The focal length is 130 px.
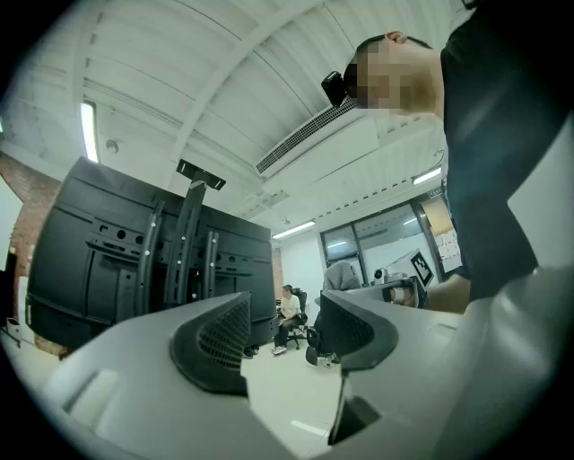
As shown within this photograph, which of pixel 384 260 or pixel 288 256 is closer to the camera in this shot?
pixel 384 260

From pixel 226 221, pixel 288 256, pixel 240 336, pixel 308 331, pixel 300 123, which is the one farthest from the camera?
pixel 288 256

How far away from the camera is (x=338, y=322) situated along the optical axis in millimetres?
69

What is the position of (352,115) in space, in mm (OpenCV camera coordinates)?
(648, -1090, 1020)

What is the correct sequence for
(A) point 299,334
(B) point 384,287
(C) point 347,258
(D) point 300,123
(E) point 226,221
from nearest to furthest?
(B) point 384,287, (E) point 226,221, (D) point 300,123, (A) point 299,334, (C) point 347,258

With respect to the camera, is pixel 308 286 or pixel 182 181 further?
pixel 308 286

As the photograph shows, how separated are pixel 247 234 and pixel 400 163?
2925 mm

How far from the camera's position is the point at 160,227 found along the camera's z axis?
0.384 meters

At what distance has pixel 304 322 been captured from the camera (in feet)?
8.490

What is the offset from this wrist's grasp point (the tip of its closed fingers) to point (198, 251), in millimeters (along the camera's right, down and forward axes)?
(-349, 39, 361)

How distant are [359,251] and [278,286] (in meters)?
2.542

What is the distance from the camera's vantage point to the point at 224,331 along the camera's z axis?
6.1 cm

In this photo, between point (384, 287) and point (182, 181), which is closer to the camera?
point (384, 287)

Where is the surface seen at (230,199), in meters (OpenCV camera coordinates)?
(-1.099, -0.538, 2.515)

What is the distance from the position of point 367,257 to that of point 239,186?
134.23 inches

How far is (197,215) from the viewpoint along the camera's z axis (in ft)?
1.660

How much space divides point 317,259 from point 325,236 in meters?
0.745

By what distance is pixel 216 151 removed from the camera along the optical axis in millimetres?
1539

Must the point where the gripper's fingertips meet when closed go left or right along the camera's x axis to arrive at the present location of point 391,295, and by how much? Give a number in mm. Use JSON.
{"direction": "right", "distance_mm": 144}

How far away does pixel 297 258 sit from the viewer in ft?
13.679

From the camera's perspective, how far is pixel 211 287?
0.415m

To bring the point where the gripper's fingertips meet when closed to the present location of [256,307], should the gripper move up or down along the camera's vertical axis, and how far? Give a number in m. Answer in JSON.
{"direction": "down", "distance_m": 0.378}

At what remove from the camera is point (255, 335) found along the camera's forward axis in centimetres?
55.5

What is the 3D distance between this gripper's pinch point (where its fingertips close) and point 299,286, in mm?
4058

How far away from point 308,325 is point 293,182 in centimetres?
357.7

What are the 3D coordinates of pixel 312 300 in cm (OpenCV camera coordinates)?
(71.6, 199.6, 340.2)

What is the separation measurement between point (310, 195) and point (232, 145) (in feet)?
5.826
